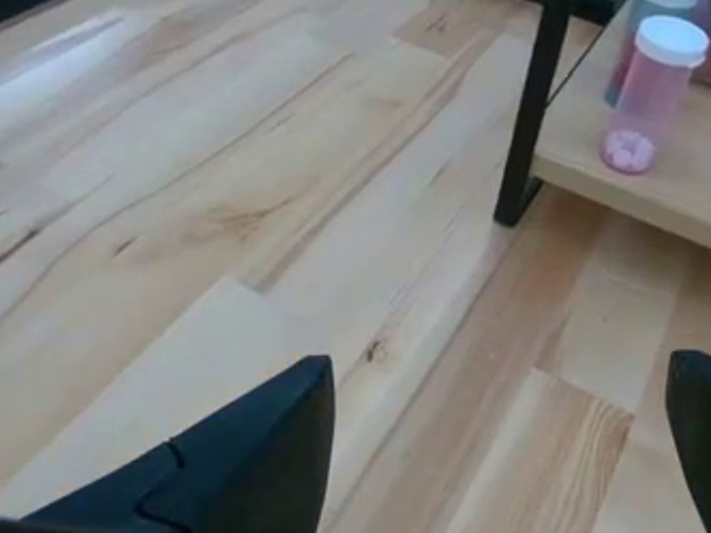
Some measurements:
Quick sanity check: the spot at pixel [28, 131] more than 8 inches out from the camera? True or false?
True
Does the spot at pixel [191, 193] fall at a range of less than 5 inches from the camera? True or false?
False
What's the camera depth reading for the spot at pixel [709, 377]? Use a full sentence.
Seen from the camera, the spot at pixel [709, 377] lies at a depth of 3.5 inches.
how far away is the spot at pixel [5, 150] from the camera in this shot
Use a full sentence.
Looking through the camera, the spot at pixel [5, 150] is about 13.7 inches away.
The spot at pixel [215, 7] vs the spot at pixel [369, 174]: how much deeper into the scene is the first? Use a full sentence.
Depth-wise, the spot at pixel [215, 7] exceeds the spot at pixel [369, 174] by 4.0 inches.
